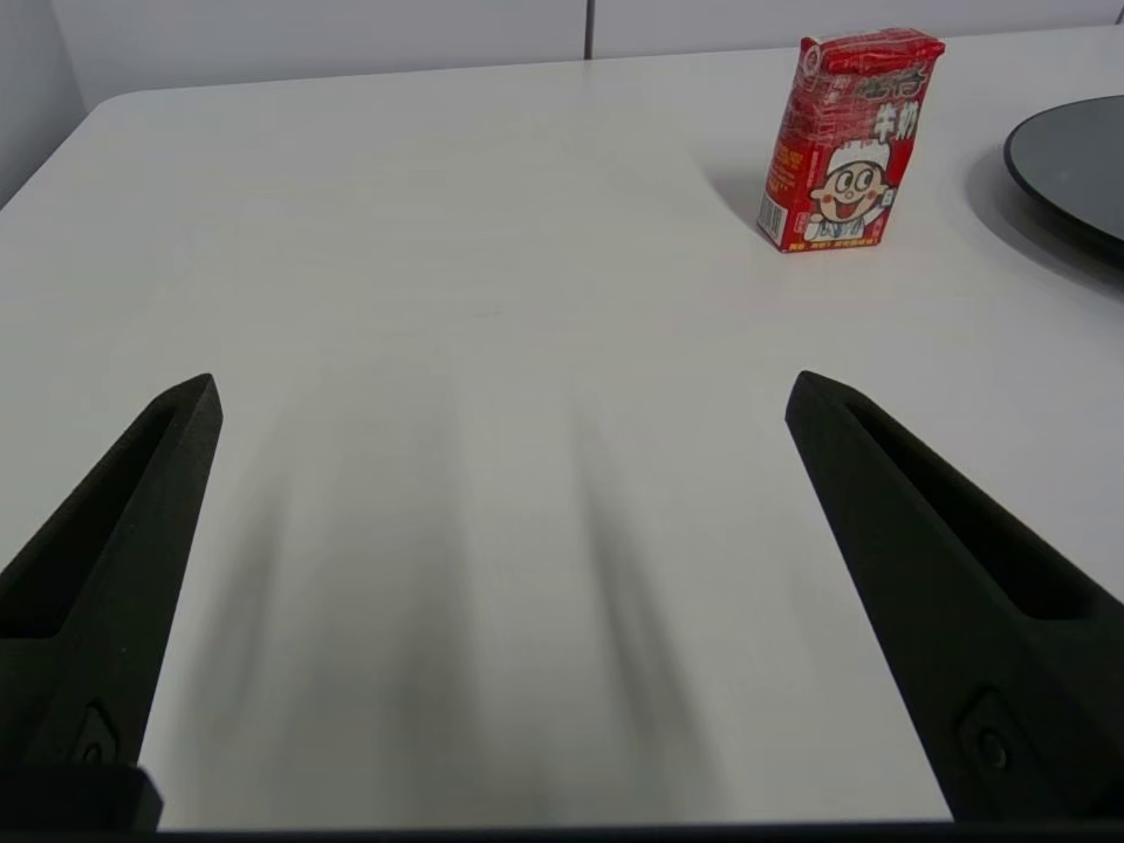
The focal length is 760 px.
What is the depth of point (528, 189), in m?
0.41
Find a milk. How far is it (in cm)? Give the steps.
Location: (848, 141)
Endpoints: (781, 123), (909, 156)
Size in pixels = sqrt((909 - 781)^2 + (156 - 123)^2) = 132 px
Actual size ≈ 5.6 cm
Distance from the camera = focal length * actual size / size in pixels = 760 * 5.6 / 132 = 32.2 cm
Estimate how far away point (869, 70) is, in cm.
30.1
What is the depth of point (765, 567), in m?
0.22
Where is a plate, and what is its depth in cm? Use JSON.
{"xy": [1114, 176], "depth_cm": 37.2}
